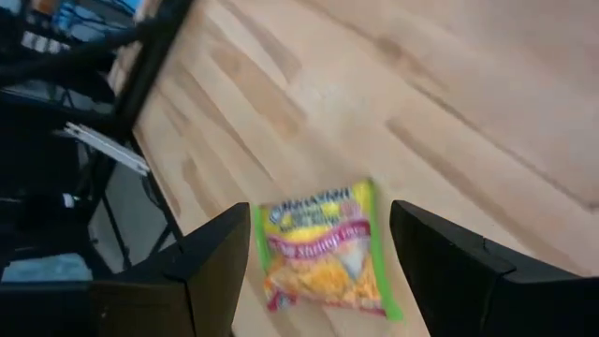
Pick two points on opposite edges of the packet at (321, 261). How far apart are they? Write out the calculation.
Real size ≈ 11.6 cm
Endpoints: (263, 273), (380, 249)
Size in pixels = √((380 − 263)² + (273 − 249)²) = 119 px
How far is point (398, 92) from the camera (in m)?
0.285
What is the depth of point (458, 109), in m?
0.253
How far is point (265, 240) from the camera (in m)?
0.321
